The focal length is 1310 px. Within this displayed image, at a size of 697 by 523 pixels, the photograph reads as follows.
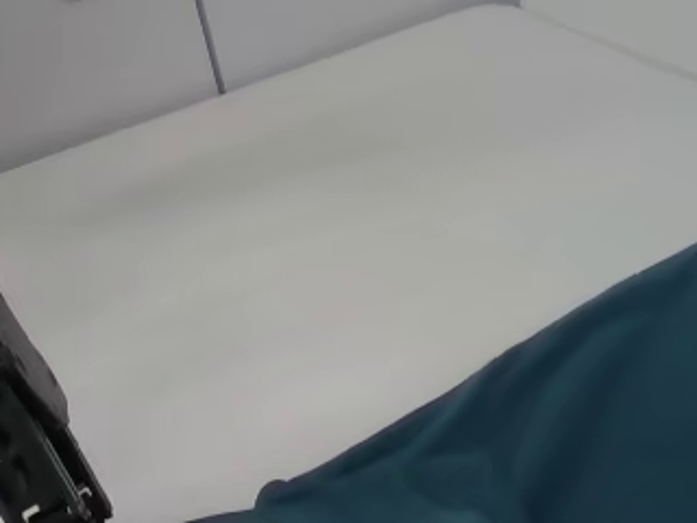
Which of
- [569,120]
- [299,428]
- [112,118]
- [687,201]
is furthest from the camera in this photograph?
[112,118]

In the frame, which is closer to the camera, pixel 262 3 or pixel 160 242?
pixel 160 242

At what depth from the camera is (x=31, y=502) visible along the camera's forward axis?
1.195ft

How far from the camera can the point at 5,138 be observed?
2.416 ft

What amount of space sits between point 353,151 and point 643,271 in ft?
0.654

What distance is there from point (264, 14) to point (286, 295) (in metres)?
0.266

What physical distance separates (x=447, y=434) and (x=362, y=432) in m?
0.037

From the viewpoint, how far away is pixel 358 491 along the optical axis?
0.421 metres

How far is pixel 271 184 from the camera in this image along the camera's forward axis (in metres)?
0.649

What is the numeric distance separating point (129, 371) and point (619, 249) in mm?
201

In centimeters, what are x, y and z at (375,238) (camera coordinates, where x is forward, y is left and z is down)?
(58.0, -1.2, -1.0)

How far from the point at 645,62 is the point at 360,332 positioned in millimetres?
252

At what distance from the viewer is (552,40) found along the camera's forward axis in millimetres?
732

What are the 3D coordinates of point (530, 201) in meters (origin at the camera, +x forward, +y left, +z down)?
(0.583, -0.078, -0.026)

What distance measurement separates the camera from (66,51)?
2.389 feet

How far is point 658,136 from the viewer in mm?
611

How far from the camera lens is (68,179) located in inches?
27.68

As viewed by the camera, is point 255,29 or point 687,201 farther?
point 255,29

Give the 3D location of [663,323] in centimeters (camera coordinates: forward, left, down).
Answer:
(47.9, -11.0, 2.2)

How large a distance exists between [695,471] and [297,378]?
0.501 feet

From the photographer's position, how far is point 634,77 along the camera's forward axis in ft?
2.197

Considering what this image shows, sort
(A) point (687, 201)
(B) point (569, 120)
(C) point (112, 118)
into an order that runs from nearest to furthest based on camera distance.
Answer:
(A) point (687, 201), (B) point (569, 120), (C) point (112, 118)

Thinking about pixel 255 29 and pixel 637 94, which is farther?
pixel 255 29
